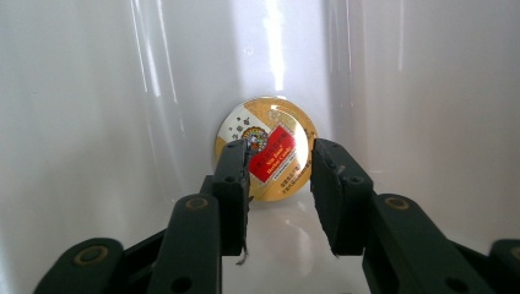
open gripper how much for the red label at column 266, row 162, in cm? 1.4 cm.
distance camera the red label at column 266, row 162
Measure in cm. 17.2 cm.
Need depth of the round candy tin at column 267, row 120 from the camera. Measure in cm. 16.9 cm.
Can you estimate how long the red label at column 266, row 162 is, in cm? 3.5 cm.
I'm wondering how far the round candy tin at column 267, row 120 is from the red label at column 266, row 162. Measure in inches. 1.0 in.
